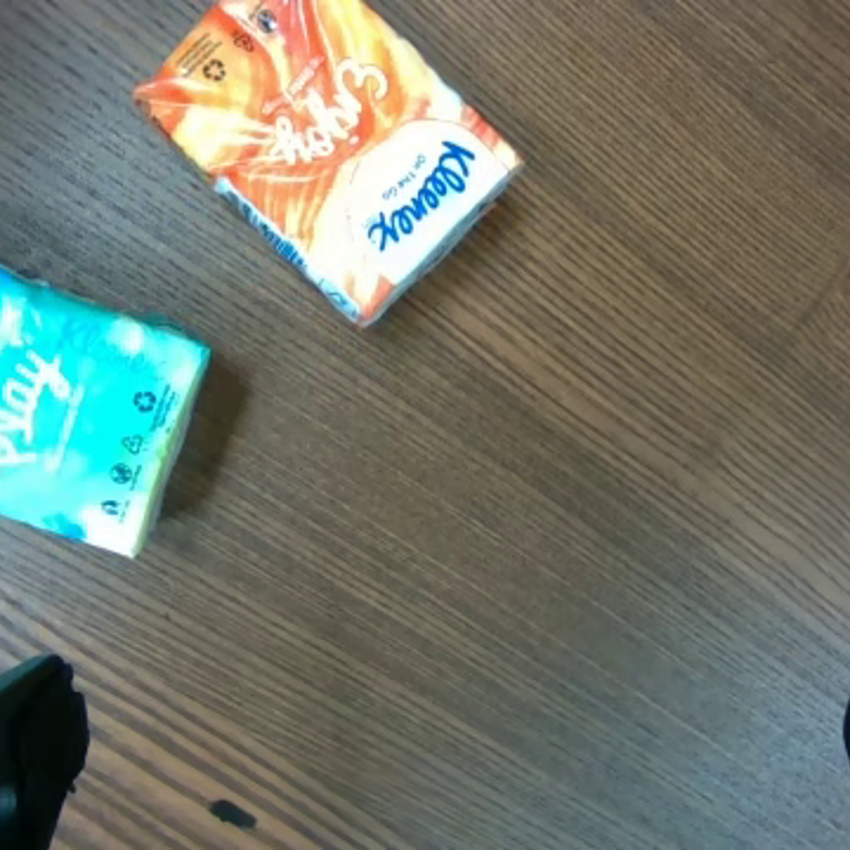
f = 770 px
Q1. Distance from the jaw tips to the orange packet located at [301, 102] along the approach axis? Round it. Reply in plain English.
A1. The axial distance from the jaws to the orange packet located at [301, 102] is 11 cm.

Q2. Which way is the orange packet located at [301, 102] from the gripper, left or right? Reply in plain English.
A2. Horizontally, the orange packet located at [301, 102] is offset from the gripper to the left.

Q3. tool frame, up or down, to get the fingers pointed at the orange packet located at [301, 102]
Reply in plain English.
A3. For pointing at the orange packet located at [301, 102], the required vertical shift in gripper coordinates is up.

